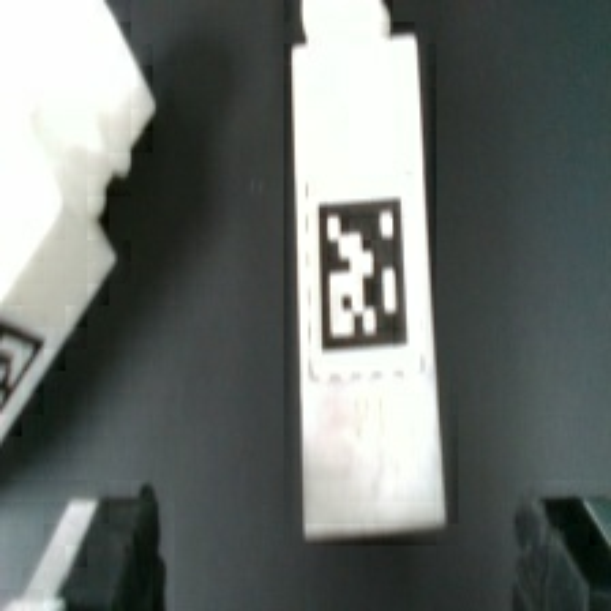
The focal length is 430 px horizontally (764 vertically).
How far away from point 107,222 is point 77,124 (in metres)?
0.025

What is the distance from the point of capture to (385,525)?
8.9cm

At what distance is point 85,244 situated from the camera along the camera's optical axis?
11.3cm

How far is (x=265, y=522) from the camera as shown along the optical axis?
12.1cm

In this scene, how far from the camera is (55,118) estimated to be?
10.4 centimetres

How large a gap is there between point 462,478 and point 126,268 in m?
0.103

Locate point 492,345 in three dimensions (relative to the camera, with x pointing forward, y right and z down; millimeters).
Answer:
(126, 53, 7)

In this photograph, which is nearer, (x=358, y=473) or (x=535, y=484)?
(x=358, y=473)

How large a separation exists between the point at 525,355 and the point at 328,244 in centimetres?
6.7

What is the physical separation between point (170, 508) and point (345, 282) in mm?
63

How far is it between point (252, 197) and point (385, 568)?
71 millimetres

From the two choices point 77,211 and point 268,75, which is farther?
point 268,75

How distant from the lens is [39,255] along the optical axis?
0.330 feet

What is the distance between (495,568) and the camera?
4.72 inches

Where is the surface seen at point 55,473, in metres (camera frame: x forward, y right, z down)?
(0.121, -0.071, 0.027)

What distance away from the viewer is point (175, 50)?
134 millimetres

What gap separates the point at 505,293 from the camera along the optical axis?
0.419 ft

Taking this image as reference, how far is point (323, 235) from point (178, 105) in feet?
0.201

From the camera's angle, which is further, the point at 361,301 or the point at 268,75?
the point at 268,75

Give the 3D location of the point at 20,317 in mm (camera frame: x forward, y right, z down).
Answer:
(105, -70, 2)

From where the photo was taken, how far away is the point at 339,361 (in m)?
0.094
